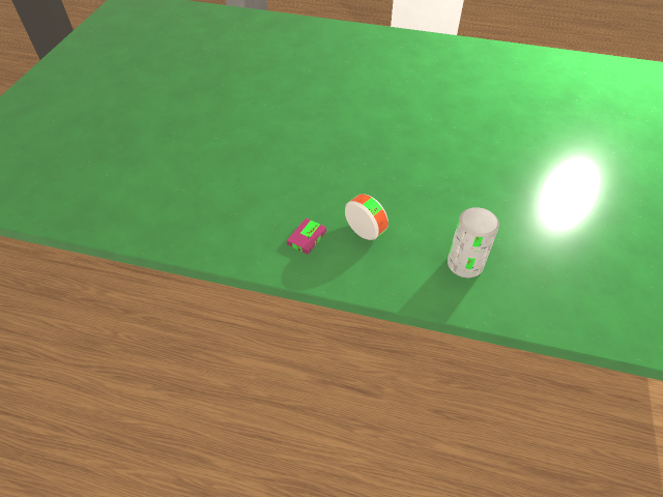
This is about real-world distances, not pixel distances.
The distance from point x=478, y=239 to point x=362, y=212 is 21 cm.
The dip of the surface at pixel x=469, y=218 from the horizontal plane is 0°.
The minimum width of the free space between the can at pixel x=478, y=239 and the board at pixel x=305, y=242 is 23 cm.
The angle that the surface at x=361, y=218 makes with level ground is 90°.
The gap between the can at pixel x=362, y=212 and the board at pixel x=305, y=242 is 4 cm.
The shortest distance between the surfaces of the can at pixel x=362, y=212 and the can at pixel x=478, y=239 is 12 cm.
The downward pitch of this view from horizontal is 51°.
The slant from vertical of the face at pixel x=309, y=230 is 90°.
